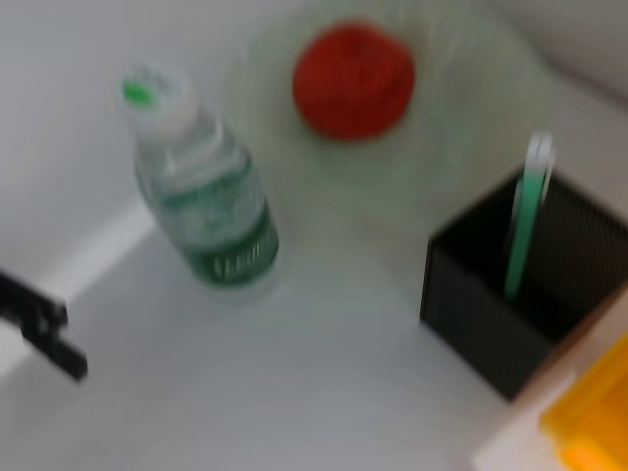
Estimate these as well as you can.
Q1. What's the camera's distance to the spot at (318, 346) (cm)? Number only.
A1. 34.8

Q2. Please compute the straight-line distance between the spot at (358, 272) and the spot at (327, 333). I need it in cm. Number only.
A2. 4.4

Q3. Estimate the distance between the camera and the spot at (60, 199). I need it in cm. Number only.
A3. 41.9

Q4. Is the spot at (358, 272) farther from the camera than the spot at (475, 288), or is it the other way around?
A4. spot at (358, 272)

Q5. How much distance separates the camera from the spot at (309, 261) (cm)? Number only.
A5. 37.6

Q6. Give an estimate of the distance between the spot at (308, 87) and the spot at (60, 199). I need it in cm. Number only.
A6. 19.0

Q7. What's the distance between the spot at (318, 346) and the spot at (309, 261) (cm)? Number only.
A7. 5.7

